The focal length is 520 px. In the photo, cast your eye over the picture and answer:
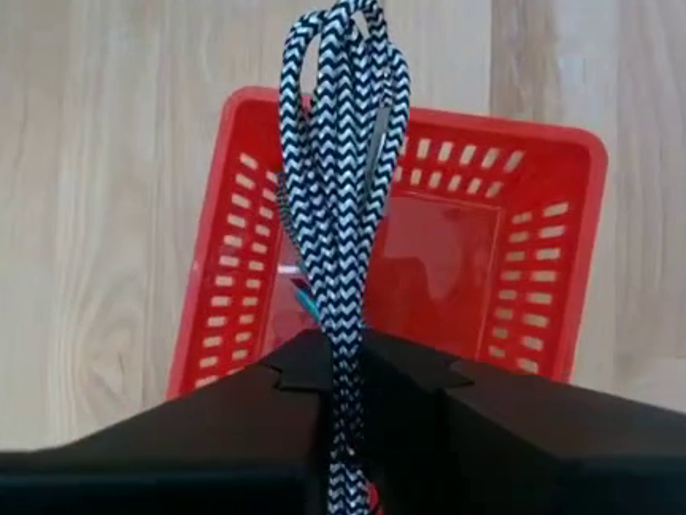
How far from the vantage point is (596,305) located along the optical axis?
202 millimetres

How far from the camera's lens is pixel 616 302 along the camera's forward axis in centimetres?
20.2

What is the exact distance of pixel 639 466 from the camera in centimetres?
4.3

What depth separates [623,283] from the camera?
0.664 ft

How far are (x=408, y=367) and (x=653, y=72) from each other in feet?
0.622

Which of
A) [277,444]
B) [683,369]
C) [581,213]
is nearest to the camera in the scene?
[277,444]

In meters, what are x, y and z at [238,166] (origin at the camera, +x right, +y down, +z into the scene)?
(-0.034, -0.030, 0.166)

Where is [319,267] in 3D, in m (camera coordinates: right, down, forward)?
(-0.005, 0.002, 0.099)

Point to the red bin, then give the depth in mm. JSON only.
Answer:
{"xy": [554, 240], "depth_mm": 164}

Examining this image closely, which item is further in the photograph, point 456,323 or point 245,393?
point 456,323

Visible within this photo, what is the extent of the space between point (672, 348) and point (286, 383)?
7.26 inches

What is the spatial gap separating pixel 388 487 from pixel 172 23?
212 mm

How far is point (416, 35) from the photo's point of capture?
213 mm

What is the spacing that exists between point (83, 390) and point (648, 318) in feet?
0.743

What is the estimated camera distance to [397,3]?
8.41 inches

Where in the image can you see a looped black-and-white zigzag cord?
(342, 143)

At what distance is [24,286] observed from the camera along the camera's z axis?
21.5 cm

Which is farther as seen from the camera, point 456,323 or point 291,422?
point 456,323

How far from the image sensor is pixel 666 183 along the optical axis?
20.4 centimetres
